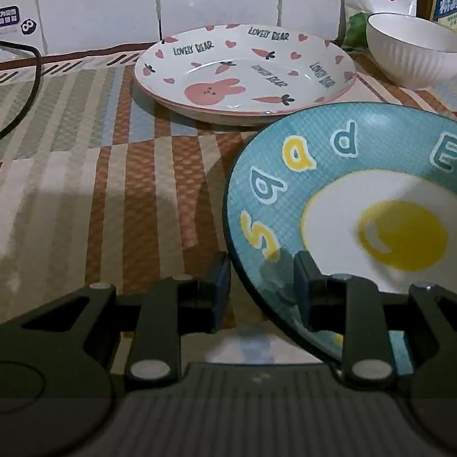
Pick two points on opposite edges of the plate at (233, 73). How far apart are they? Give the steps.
Real size ≈ 19.7 cm
Edges: (134, 70), (355, 79)
Size in the image = √((355 - 134)² + (79 - 70)²) = 221 px
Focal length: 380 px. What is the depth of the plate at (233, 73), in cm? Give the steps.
Depth = focal length × real size / size in the image = 380 × 19.7 / 221 = 33.9 cm
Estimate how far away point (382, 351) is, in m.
0.066
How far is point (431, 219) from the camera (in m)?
0.213
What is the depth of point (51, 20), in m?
0.389
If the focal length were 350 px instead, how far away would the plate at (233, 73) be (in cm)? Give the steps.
Depth = focal length × real size / size in the image = 350 × 19.7 / 221 = 31.2 cm
